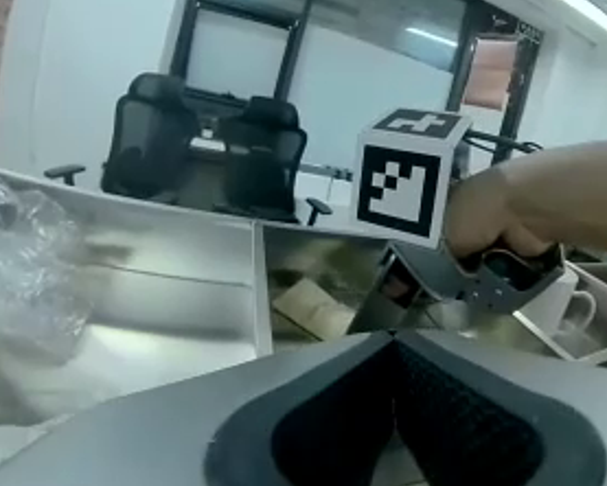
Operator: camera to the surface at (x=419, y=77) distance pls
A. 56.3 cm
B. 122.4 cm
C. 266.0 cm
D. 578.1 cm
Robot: C
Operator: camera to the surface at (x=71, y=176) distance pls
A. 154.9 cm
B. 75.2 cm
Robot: A
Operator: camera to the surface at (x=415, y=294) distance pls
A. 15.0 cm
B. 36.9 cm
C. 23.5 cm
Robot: C
